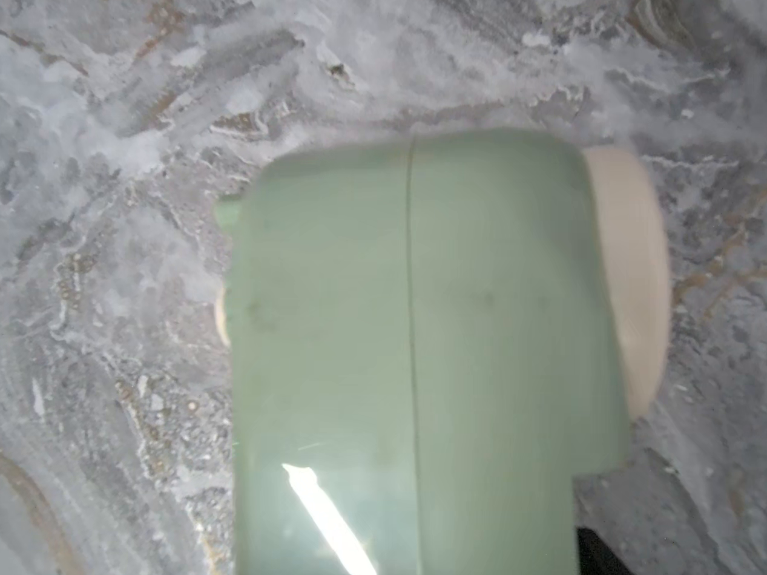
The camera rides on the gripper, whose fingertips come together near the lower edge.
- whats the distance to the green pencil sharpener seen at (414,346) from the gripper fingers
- Right now, the green pencil sharpener seen at (414,346) is 6.2 cm from the gripper tips.
